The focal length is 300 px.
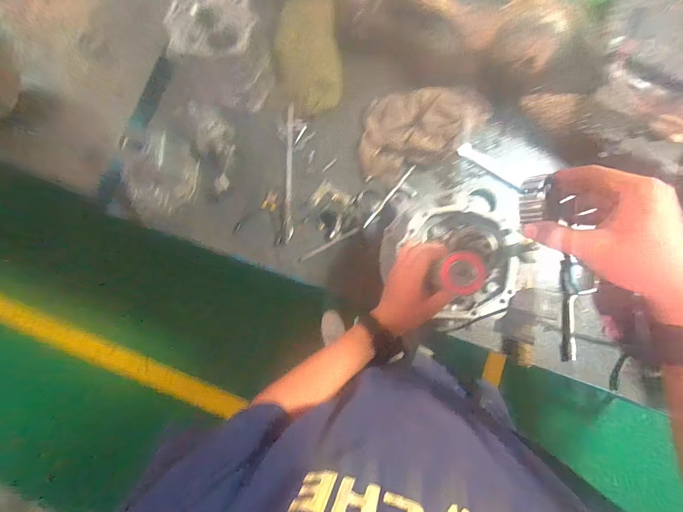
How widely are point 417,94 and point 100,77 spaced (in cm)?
81.8

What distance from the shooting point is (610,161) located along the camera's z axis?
83.7 cm

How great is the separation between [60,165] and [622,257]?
1.124 m

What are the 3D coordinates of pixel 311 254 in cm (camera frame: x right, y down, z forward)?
(-7.6, -0.5, 75.3)

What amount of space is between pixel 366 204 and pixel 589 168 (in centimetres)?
50.2

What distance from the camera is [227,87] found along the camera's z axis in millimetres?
722

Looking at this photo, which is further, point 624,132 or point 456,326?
point 624,132

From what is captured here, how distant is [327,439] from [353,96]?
0.763 metres

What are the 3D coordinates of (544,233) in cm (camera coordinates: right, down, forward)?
(19.2, -2.1, 28.5)

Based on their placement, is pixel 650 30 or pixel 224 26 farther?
pixel 650 30

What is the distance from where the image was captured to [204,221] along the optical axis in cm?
73.3

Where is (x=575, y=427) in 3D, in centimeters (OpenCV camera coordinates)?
(93.2, 68.3, 120.4)

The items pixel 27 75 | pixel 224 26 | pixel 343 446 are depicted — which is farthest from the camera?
pixel 27 75

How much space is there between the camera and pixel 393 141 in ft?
2.515

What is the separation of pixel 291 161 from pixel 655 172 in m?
0.966

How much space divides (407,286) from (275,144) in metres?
0.535

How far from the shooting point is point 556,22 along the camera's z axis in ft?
1.982

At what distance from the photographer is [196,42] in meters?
0.611

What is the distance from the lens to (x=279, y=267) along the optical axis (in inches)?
29.24

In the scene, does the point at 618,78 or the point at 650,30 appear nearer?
the point at 618,78

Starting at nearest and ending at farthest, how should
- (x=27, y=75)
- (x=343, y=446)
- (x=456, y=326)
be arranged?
(x=343, y=446) → (x=456, y=326) → (x=27, y=75)

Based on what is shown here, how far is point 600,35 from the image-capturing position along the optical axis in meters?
0.638

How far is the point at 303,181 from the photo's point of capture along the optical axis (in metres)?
0.765
